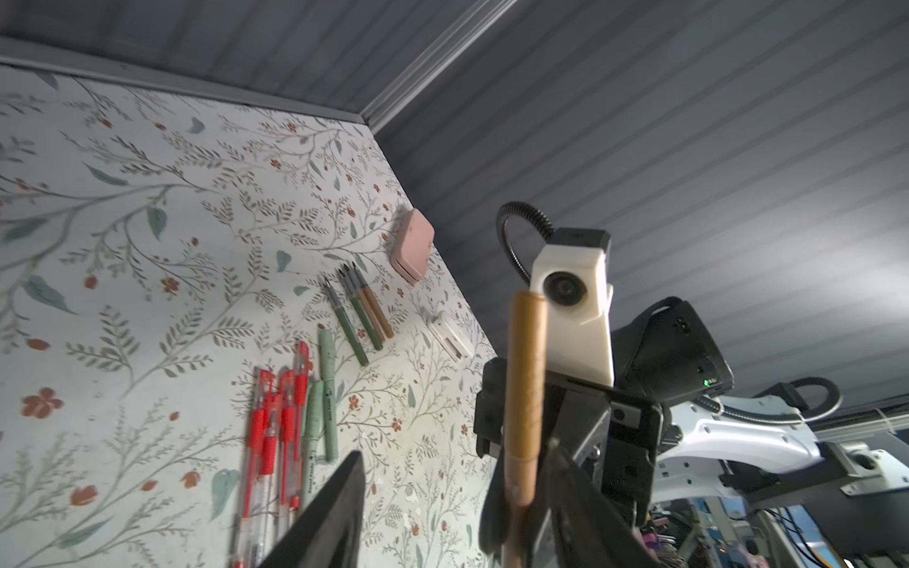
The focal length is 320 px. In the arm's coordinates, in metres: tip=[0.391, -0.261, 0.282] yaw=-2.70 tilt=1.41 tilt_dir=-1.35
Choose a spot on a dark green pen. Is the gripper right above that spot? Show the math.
Dark green pen: at (329, 290)
Going straight down, the gripper lands at: (135, 566)
Gap right in the image ≈ 0.046 m
Gap up in the image ≈ 0.267 m
Image right, in the arm's axes = (cos(yaw), sin(yaw)) = (cos(-2.70), sin(-2.70)) = (-0.904, -0.427)
Image up, in the arm's axes = (-sin(yaw), cos(yaw)) = (0.427, -0.904)
Move = gap right × image right + gap up × image up = 0.046 × (-0.904, -0.427) + 0.267 × (0.427, -0.904) = (0.072, -0.261) m
Target = tip + move = (0.391, -0.261) + (0.072, -0.261) = (0.463, -0.522) m
Length of the move = √(0.072² + (-0.261)²) = 0.271 m
Lined up (within 0.02 m)? 0.271 ≥ 0.02, so no
